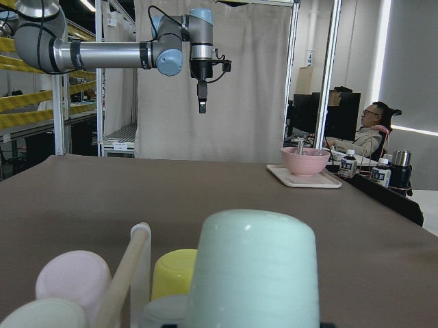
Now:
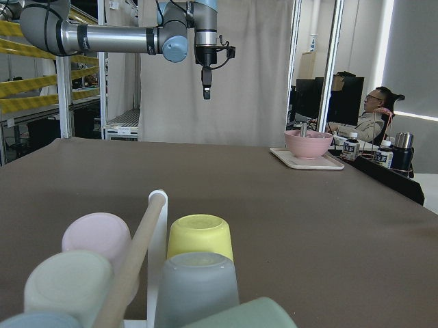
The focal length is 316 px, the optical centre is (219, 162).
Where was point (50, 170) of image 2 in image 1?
[41, 190]
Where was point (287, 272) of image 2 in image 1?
hidden
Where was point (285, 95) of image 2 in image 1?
[282, 110]
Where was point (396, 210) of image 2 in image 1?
[395, 232]
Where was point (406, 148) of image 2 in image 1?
[403, 166]
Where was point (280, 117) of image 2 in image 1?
[278, 132]
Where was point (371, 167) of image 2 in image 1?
[369, 185]
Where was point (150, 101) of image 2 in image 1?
[147, 117]
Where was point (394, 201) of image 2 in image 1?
[393, 222]
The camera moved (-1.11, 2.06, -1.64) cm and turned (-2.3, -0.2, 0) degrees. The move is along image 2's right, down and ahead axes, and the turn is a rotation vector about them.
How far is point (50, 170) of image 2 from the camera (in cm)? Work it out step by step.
In image 1: (41, 190)
Lens distortion: small
Corrected for the turn = (41, 190) rotated by (2.3, 0.2, 0) degrees = (43, 177)
Disparity in x = 43 - 50 = -7 px, too small to triangulate
Depth by eye ≈ 95.6 cm
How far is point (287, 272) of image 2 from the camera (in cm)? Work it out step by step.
In image 1: hidden, so can't triangulate
Depth by eye ≈ 51.4 cm
